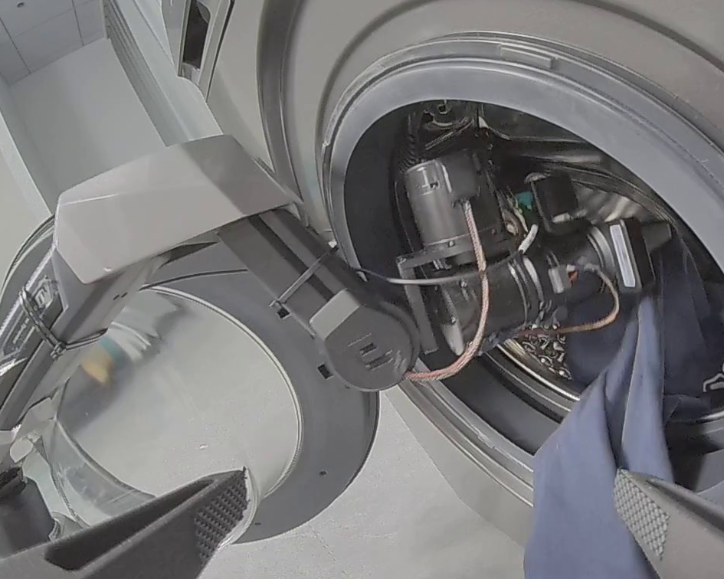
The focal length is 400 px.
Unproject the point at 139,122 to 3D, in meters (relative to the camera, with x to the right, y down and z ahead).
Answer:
(-2.059, -1.486, 3.269)

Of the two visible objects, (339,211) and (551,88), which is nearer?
(551,88)

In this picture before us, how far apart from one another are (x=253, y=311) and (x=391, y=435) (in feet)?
2.051

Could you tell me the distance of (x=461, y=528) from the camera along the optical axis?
23.30 inches

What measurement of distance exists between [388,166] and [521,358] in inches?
8.87

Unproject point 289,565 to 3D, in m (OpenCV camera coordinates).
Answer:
(-0.158, 0.548, 0.705)

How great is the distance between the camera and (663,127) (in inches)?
3.25

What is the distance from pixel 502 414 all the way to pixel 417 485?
0.474 metres

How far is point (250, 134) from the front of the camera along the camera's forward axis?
336mm

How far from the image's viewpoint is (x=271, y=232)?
0.228 m

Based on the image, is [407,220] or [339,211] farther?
[407,220]

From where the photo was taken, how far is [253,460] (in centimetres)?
42.1

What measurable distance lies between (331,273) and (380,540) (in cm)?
63.6

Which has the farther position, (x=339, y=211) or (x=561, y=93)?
(x=339, y=211)

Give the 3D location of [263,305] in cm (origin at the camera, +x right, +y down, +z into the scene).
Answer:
(-9.0, 1.5, 36.3)

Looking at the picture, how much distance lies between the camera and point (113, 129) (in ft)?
10.566

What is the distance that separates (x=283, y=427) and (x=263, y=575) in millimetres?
546

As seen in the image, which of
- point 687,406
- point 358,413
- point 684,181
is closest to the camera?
point 684,181

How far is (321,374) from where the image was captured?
389mm

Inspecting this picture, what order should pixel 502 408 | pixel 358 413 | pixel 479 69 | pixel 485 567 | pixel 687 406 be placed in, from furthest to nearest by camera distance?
pixel 485 567 > pixel 358 413 > pixel 502 408 > pixel 687 406 > pixel 479 69

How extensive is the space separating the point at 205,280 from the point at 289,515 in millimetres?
317

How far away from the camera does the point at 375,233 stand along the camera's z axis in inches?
12.69

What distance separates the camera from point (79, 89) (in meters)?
3.026
